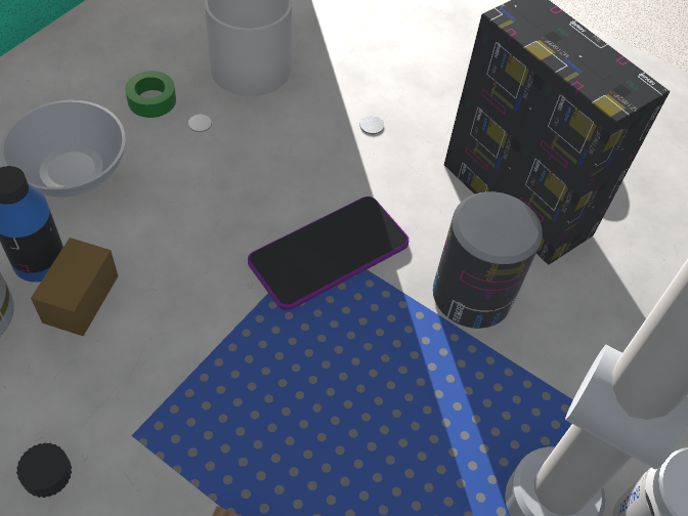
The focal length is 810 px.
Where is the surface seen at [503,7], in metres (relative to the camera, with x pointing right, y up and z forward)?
(0.136, 0.213, 0.696)

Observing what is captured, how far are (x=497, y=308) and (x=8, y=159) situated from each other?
0.479 m

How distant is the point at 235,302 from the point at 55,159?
9.87 inches

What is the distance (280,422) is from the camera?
670 mm

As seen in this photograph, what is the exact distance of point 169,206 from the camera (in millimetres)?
792

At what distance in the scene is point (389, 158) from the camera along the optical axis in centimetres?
84.8

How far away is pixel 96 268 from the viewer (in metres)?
0.696

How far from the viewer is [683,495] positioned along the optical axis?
559mm

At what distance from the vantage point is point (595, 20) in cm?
224.6

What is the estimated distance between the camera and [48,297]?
26.62 inches

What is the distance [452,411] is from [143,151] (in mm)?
408

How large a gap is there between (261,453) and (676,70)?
0.664 m

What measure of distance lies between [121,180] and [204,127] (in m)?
0.107

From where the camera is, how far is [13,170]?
2.162ft

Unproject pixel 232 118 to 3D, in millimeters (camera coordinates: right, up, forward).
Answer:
(-119, 150, 866)

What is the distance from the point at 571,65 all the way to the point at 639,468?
13.09 inches

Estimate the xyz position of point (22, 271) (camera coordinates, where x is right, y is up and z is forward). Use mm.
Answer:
(-288, -12, 720)

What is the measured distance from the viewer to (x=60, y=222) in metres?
0.772
